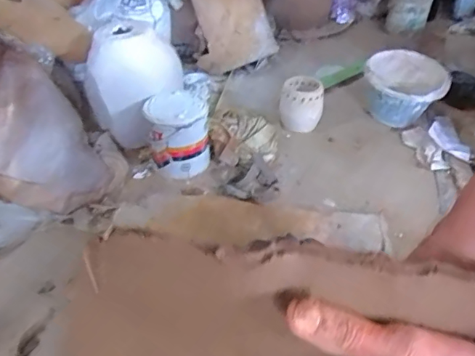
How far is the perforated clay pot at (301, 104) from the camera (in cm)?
157.7
